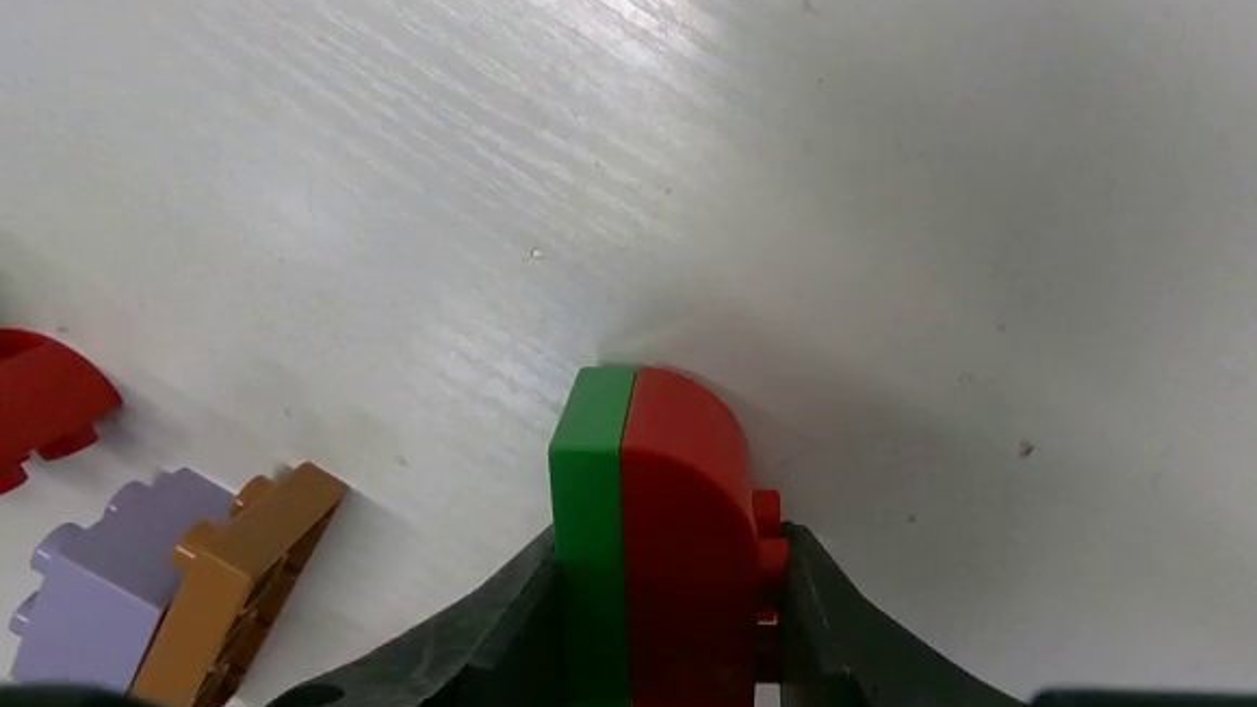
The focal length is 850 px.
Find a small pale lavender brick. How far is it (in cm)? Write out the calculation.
Pixel: (89, 623)
Edges: (46, 540), (163, 610)
Size in pixels = √((163 − 46)² + (610 − 540)²) = 136 px
Actual size ≈ 2.3 cm
Distance = focal length × actual size / size in pixels = 850 × 2.3 / 136 = 14.4 cm
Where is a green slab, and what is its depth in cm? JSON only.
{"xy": [586, 450], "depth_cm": 11.1}
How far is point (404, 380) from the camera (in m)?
0.147
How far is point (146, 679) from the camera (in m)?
0.139
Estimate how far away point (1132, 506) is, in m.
0.145
